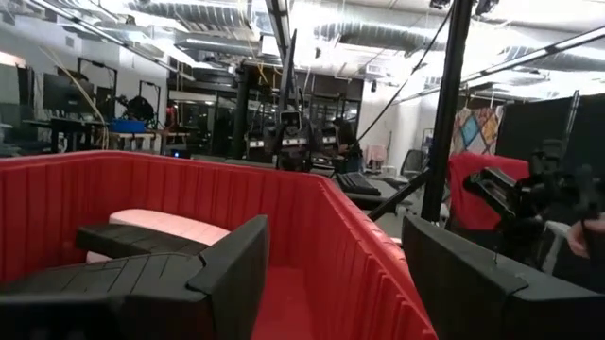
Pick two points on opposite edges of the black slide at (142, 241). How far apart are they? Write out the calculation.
True size: about 17.1 cm
Endpoints: (76, 241), (195, 241)
Size in the image = 195 - 76 = 119 px
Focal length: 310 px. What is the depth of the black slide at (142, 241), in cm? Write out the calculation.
Distance = focal length * true size / size in the image = 310 * 17.1 / 119 = 44.5 cm
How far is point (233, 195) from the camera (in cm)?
60.4
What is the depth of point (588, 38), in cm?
388.0
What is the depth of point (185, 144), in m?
6.288
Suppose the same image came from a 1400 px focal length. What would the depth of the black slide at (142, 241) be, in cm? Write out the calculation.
Distance = focal length * true size / size in the image = 1400 * 17.1 / 119 = 201.2 cm
